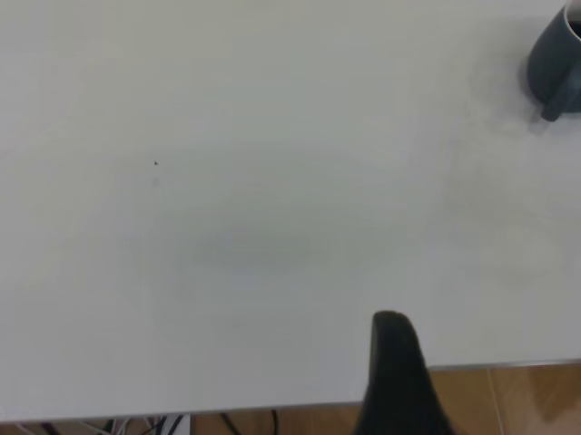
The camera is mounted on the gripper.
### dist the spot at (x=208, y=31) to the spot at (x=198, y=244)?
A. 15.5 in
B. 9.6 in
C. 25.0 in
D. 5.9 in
B.

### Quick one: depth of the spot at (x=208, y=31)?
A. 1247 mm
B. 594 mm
B.

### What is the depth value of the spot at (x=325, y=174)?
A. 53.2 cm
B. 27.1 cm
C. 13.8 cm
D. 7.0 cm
A.

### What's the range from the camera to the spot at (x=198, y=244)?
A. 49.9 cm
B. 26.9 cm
A.

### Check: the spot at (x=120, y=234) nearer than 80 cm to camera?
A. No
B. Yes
B.

